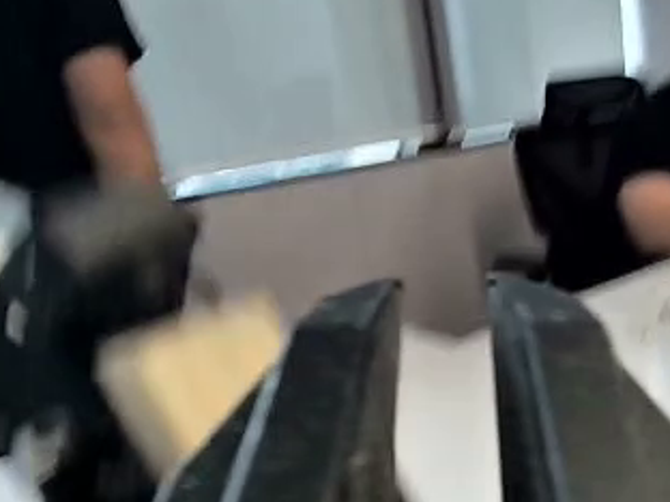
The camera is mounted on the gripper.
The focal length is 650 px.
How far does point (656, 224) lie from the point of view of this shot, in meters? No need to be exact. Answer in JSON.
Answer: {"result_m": 1.05}
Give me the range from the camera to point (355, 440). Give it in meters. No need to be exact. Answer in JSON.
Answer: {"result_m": 0.06}
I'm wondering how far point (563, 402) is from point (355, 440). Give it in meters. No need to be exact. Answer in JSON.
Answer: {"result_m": 0.02}
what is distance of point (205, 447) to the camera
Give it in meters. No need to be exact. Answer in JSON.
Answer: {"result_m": 0.07}
